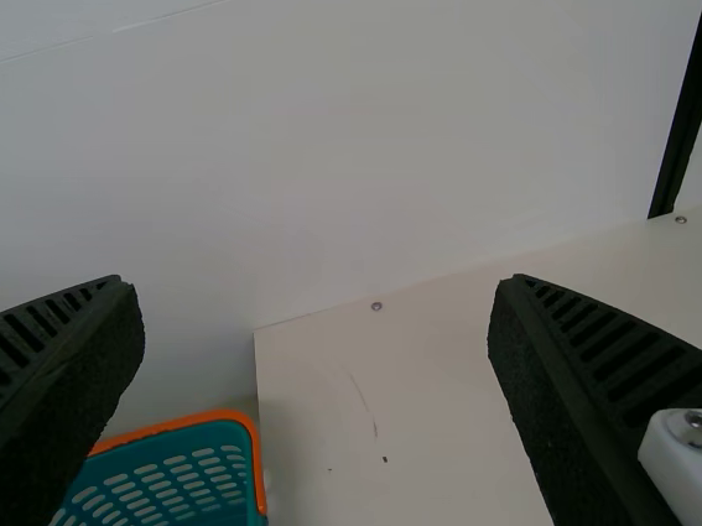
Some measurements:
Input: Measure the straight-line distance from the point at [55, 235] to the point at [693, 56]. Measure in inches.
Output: Roughly 28.2 inches.
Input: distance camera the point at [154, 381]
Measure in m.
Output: About 0.675 metres.
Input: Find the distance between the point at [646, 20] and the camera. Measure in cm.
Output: About 48.3 centimetres.
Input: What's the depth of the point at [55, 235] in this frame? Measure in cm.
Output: About 50.6 centimetres.
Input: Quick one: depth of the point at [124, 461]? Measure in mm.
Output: It's about 520 millimetres away.
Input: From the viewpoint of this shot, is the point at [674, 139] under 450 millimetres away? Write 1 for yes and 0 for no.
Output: 0
